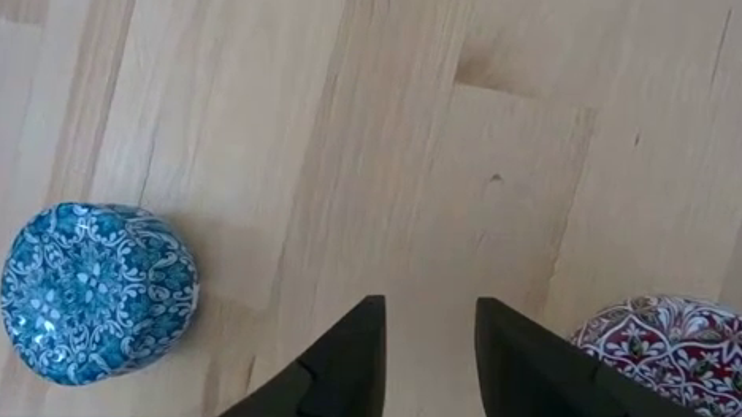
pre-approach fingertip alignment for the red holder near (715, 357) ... 6.2 cm to the right, 0.9 cm down
